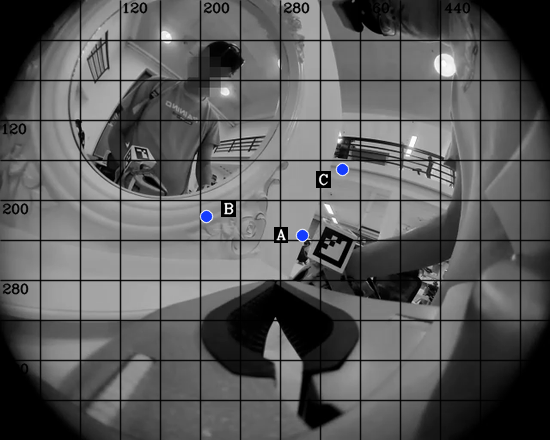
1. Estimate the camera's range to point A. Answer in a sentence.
Judging by eye, point A is 870 millimeters from the camera.
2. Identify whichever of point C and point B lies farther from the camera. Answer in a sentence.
Given point C and point B, the farther one from the lens is point C.
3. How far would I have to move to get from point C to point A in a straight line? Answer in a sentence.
As the crow flies, point C to point A is 2674 millimeters.
